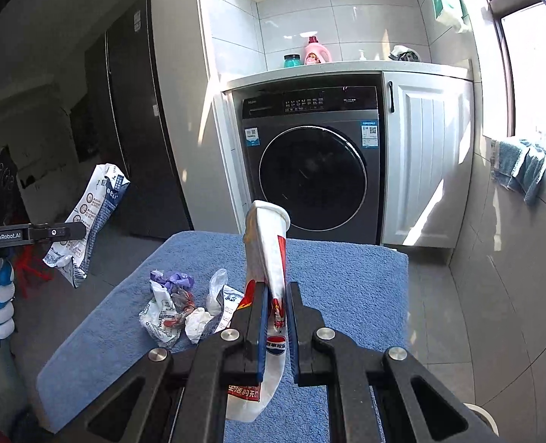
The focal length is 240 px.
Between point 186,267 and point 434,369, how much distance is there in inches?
33.28

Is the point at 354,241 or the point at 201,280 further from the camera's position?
the point at 354,241

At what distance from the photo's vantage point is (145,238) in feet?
5.752

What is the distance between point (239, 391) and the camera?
0.301ft

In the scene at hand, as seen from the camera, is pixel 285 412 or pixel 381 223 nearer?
pixel 285 412

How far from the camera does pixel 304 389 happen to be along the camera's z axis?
9.02 inches

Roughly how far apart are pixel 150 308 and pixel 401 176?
970mm

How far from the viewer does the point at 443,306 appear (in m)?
0.761

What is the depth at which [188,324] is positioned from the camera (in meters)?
0.310

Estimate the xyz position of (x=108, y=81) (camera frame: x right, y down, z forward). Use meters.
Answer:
(-1.134, -0.984, 1.106)

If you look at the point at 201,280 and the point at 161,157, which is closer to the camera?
the point at 201,280

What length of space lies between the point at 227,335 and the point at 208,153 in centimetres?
106.8

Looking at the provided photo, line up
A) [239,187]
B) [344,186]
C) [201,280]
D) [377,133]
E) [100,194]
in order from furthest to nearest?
[239,187] > [344,186] > [377,133] > [201,280] > [100,194]

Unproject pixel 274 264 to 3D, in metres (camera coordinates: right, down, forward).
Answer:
(0.001, 0.022, 0.118)

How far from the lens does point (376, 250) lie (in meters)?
0.446

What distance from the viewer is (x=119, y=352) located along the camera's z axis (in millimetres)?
291

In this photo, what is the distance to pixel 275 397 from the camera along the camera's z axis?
22.5 centimetres

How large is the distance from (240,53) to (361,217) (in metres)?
1.093

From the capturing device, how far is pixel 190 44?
0.788m

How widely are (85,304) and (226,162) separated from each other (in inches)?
54.09

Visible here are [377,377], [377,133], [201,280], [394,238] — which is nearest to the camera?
[377,377]

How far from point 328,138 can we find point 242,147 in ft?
1.355

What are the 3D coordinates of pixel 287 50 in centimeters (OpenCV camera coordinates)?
(9.3, -114.9, 127.0)
